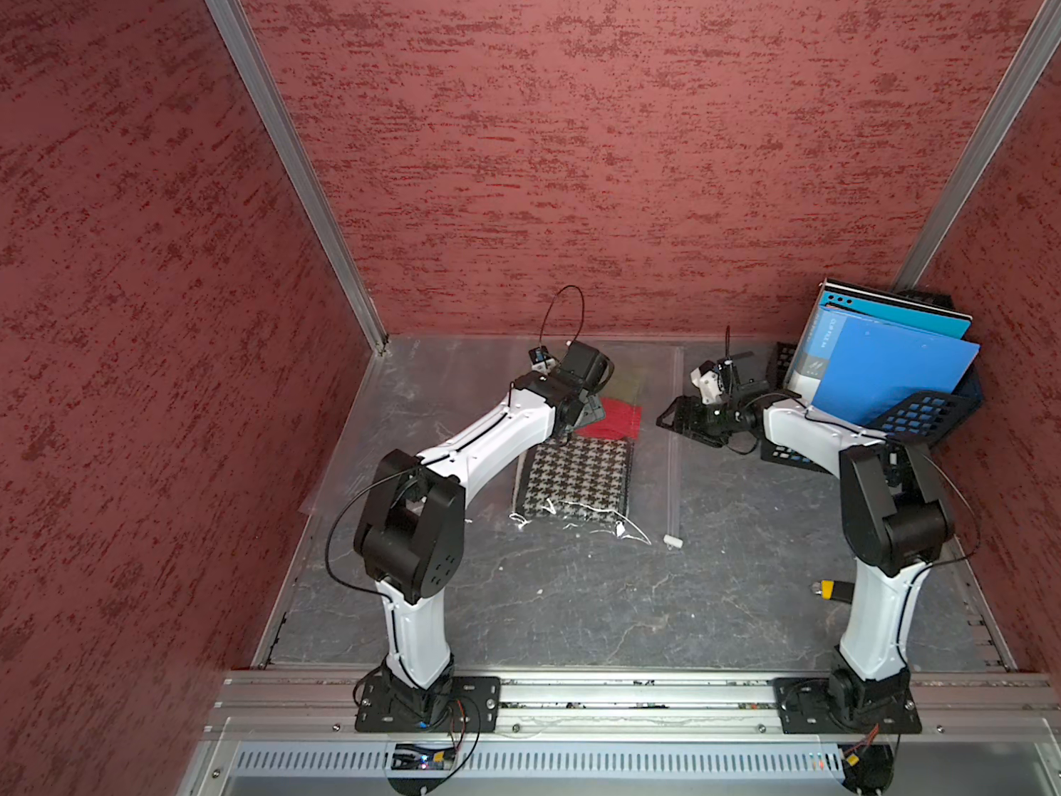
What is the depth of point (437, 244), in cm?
106.3
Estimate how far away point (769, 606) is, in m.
0.850
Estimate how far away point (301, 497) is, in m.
0.962
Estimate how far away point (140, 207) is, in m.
0.624
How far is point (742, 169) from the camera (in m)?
0.935
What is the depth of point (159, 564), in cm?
65.3
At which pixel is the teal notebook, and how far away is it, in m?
(851, 298), 0.876 m
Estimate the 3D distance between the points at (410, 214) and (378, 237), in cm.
10.2
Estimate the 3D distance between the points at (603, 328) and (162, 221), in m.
0.818
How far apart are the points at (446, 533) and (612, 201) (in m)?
0.713
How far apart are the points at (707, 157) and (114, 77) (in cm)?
81.4
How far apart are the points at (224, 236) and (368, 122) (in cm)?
30.0
